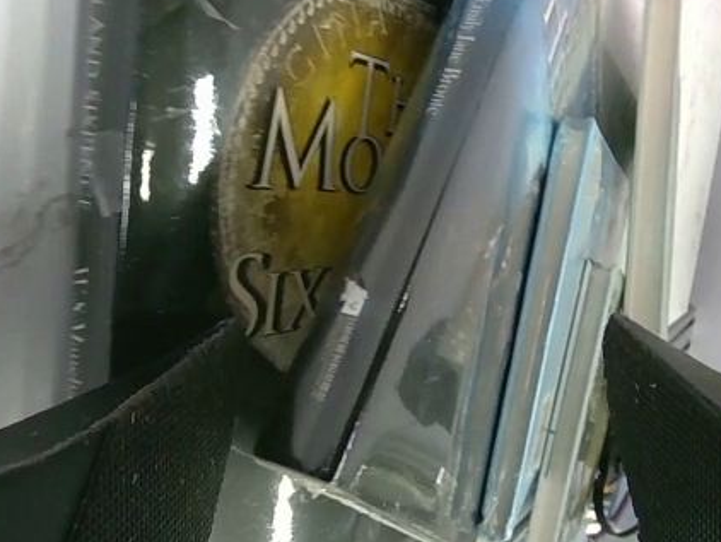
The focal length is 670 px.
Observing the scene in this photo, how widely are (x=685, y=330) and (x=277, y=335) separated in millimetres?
694

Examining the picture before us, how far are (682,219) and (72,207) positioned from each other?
0.599 metres

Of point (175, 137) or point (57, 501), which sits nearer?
point (57, 501)

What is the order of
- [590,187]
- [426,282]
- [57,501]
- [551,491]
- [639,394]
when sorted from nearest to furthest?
[57,501]
[639,394]
[426,282]
[590,187]
[551,491]

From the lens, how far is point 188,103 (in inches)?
5.24

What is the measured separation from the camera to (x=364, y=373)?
0.130m

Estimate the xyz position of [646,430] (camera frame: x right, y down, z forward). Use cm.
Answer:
(5.1, 2.8, 11.5)

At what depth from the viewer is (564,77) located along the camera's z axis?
0.711 feet

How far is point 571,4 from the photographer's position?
0.207 m

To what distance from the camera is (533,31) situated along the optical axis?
177 millimetres

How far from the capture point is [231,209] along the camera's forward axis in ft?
0.480

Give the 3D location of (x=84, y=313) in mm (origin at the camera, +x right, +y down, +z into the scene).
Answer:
(-53, 8, 134)

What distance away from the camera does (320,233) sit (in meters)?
0.170

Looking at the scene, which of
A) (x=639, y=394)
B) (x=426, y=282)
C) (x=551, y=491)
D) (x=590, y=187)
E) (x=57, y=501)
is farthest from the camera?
(x=551, y=491)

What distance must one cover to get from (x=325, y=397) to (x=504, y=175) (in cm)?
8.5

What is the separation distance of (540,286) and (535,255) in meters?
0.011

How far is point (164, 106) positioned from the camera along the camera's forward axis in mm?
130

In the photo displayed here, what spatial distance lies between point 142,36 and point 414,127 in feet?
0.192

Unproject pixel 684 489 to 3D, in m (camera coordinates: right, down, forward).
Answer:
(0.049, 0.034, 0.098)

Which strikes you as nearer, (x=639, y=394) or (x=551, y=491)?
(x=639, y=394)

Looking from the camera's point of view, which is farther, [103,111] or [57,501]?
[103,111]

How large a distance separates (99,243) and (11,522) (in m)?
0.067

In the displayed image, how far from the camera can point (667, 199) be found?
0.979 ft
